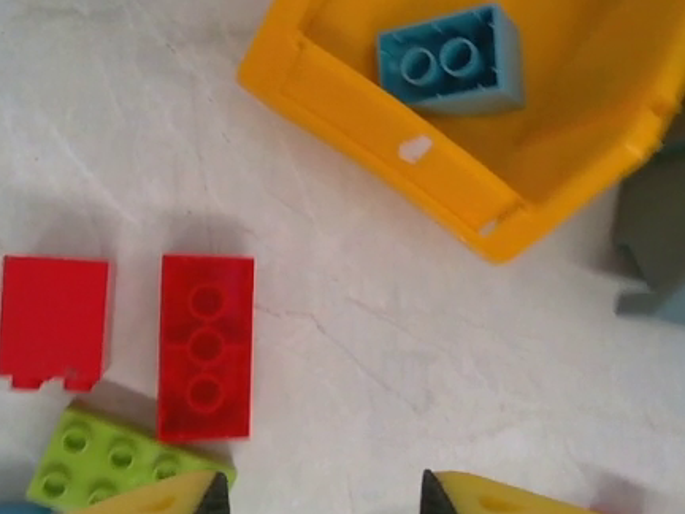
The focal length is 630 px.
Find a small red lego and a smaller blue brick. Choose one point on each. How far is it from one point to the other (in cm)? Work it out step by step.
Small red lego: pixel (205, 386), depth ≈ 21.5 cm
Smaller blue brick: pixel (451, 64), depth ≈ 23.4 cm
Difference across the image ≈ 14.7 cm
Depth difference = 23.4 - 21.5 = 1.9 cm
Distance = sqrt(difference across the image^2 + depth difference^2) = sqrt(14.7^2 + 1.9^2) = 14.8 cm
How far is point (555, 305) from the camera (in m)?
0.27
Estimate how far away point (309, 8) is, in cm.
20.1
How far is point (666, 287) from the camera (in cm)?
21.9
